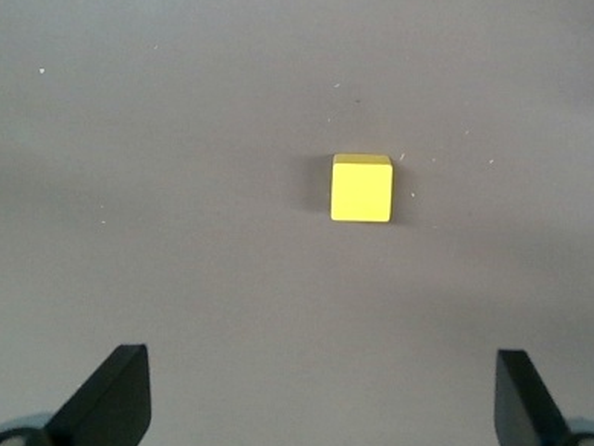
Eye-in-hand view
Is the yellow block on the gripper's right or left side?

right

